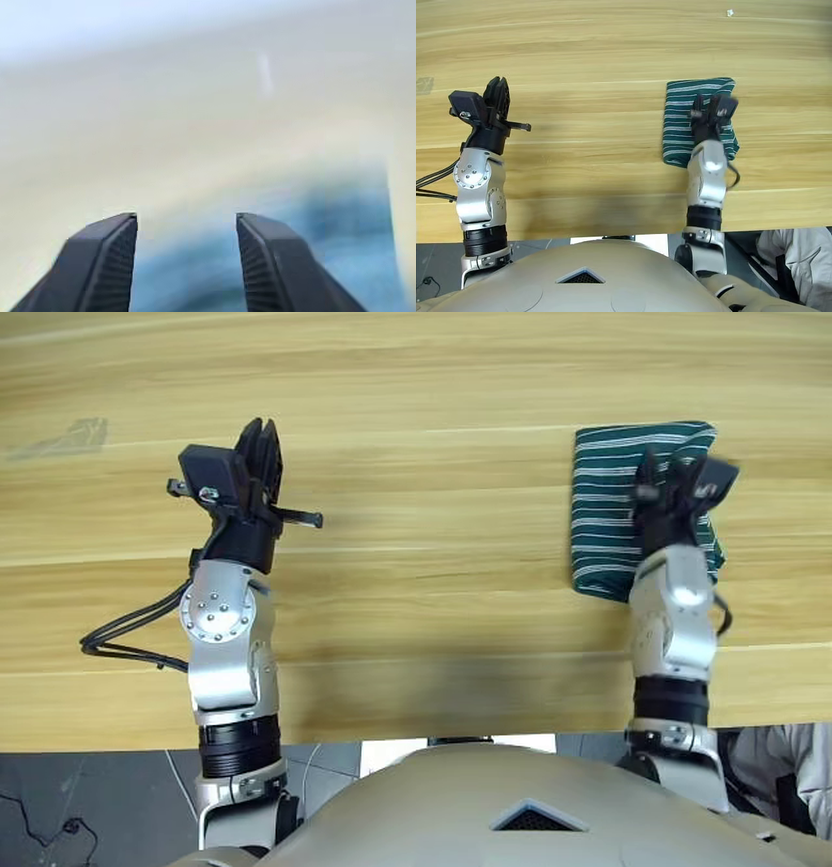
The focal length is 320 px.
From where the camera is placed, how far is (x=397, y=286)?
0.149 m

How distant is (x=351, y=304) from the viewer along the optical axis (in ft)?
0.201

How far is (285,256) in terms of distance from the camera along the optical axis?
6.9cm

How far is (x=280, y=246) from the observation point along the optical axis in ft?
0.235

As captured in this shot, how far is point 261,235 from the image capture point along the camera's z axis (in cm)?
7.6

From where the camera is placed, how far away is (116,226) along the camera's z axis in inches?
3.15

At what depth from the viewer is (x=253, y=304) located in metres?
0.074
